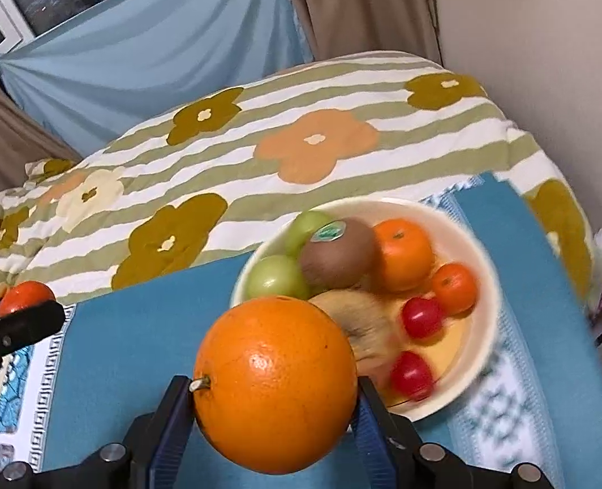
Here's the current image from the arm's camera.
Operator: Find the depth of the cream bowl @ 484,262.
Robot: 0.234 metres
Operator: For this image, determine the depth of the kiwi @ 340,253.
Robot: 0.217 metres
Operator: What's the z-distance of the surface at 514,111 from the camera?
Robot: 0.863 metres
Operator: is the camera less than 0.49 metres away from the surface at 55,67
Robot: no
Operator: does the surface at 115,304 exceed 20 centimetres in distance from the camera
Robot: yes
